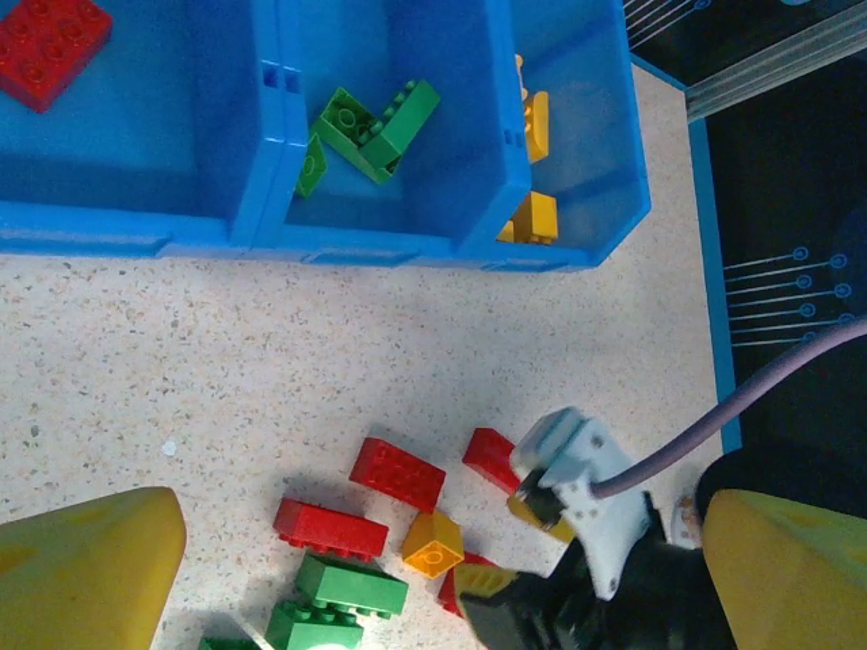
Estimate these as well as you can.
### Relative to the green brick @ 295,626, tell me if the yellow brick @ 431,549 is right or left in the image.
right

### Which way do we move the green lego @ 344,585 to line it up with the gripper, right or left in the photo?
right

